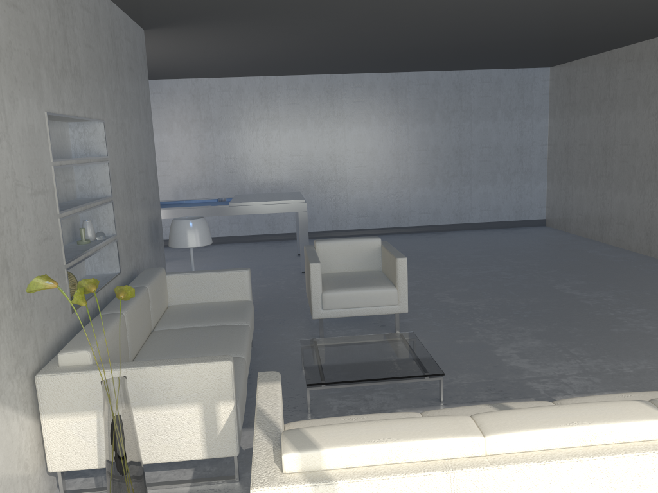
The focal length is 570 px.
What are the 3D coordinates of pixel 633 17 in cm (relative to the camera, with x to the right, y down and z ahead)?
(278, -210, 521)

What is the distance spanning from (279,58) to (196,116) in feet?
7.18

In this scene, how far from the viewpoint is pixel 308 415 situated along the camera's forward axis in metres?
3.14

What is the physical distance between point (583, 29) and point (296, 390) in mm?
4693

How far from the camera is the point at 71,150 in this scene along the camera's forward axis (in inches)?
141

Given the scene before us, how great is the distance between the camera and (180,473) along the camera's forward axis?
2.63 m

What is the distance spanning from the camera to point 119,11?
4113 mm

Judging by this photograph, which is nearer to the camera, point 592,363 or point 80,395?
point 80,395

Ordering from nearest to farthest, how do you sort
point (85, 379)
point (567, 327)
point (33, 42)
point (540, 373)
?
point (85, 379) → point (33, 42) → point (540, 373) → point (567, 327)

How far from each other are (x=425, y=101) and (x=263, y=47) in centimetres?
352

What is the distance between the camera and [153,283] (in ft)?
12.0

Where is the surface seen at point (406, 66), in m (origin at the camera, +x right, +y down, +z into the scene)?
(1.09, -2.54, 8.04)

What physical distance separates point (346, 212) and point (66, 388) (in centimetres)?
686

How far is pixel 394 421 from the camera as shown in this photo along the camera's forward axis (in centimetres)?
168

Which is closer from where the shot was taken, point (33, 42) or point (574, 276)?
point (33, 42)

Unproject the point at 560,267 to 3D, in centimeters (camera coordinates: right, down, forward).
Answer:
(260, 23, 639)

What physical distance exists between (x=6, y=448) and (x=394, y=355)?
209 cm

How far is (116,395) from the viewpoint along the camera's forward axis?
206cm

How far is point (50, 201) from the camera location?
2.66 m

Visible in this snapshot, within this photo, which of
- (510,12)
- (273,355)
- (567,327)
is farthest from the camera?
(510,12)

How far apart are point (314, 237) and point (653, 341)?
5624mm

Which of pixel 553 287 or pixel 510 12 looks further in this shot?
pixel 553 287

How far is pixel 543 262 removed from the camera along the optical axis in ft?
21.8
